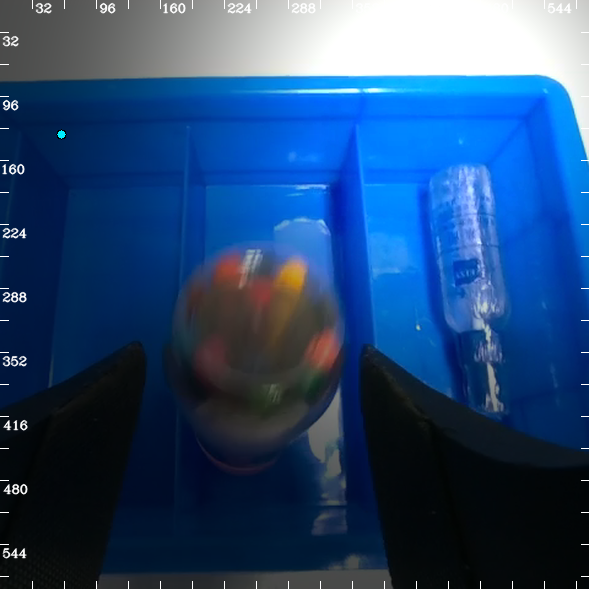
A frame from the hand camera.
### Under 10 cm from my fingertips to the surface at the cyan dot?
no

